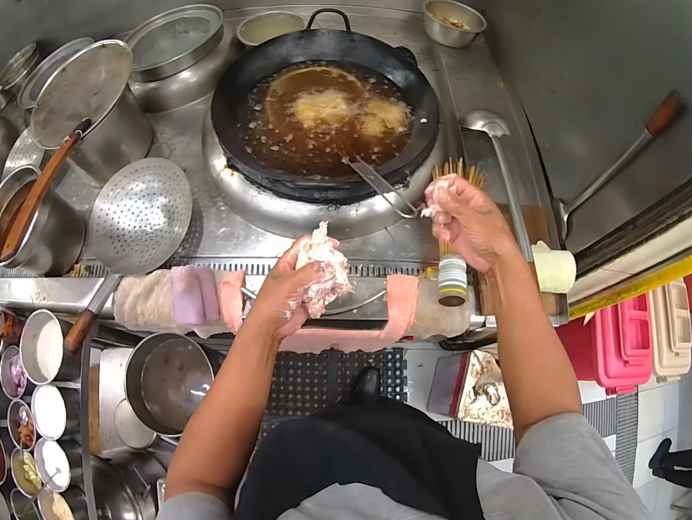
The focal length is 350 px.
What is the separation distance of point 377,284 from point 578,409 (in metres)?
0.401

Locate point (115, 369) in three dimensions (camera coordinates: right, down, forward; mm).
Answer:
(-867, 386, 1046)

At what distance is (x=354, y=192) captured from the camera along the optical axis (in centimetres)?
61.2

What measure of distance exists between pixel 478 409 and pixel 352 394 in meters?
0.490

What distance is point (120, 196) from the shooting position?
2.126 ft

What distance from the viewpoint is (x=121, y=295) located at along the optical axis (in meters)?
0.572

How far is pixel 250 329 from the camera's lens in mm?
406

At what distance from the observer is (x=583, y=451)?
0.237 metres

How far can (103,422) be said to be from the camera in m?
0.963

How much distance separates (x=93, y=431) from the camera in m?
1.059

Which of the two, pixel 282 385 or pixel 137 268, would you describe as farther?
pixel 282 385

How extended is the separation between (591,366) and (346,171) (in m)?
0.915

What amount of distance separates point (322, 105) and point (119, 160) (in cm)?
50.9

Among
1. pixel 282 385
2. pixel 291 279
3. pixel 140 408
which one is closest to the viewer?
pixel 291 279

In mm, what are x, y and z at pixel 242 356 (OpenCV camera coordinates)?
(-125, 114, 396)

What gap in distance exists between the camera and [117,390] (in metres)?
1.021

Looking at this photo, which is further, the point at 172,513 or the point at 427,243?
the point at 427,243

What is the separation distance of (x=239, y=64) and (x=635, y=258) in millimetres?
867

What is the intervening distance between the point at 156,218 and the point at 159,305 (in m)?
0.210

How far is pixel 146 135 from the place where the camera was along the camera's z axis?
2.413ft

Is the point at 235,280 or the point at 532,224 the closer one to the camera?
the point at 235,280

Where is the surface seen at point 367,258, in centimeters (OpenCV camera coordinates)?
(4.4, -0.3, 69.7)

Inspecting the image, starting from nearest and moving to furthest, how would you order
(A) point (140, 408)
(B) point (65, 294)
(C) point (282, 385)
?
(B) point (65, 294)
(A) point (140, 408)
(C) point (282, 385)
